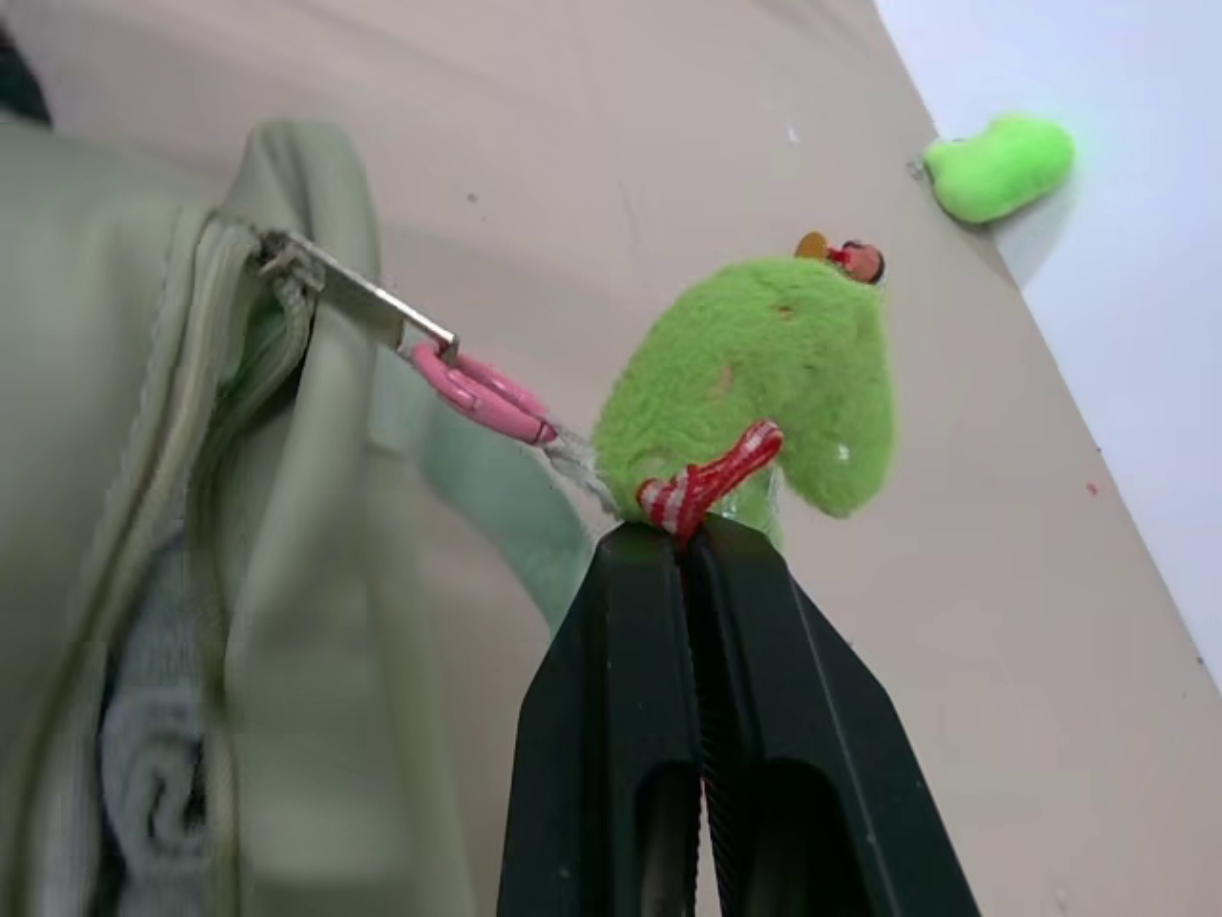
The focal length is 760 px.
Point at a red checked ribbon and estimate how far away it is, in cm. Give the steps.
Position in the image: (676, 505)
Opposite edges: (653, 522), (762, 421)
Apparent size = sqrt((762 - 653)^2 + (522 - 421)^2) = 149 px
Physical size ≈ 2.0 cm
Depth = focal length * physical size / apparent size = 760 * 2.0 / 149 = 10.2 cm
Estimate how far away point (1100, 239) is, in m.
0.562
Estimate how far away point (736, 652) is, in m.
0.069
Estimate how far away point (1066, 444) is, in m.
0.535
